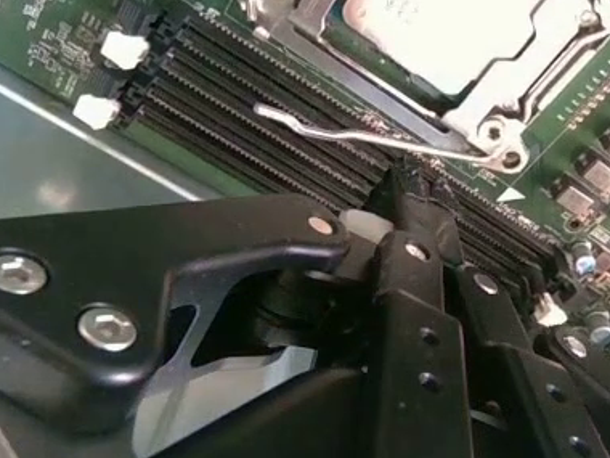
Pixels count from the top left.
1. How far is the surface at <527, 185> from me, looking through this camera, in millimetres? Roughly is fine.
189 millimetres.
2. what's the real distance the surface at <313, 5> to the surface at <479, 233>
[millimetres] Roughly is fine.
87 millimetres.
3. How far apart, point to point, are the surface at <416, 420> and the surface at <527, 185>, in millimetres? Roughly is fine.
133 millimetres.
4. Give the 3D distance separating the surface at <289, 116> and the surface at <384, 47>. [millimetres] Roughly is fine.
36 millimetres.
